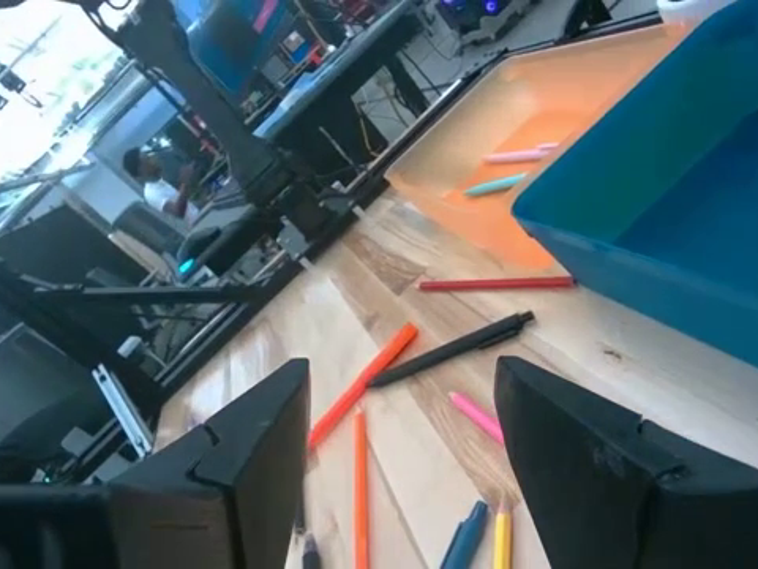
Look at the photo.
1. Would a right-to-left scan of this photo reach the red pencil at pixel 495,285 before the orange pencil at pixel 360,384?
Yes
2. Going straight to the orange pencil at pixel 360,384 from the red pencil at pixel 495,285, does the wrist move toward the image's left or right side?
Left
